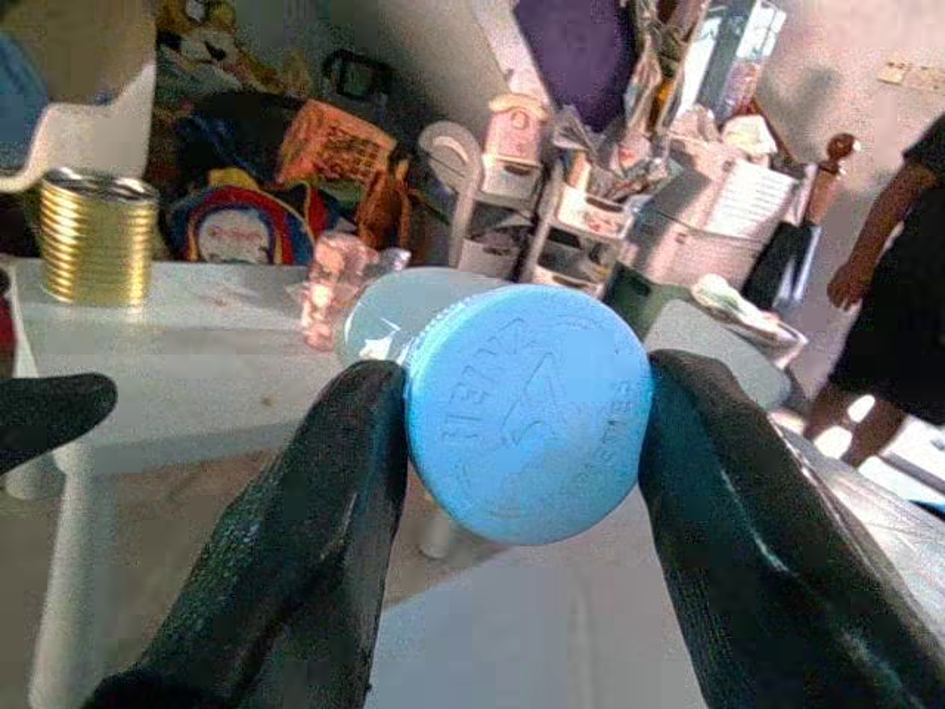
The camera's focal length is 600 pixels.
the blue cap near (527, 402) est. width (mm): 37
the blue cap near (527, 402) camera range (mm): 88
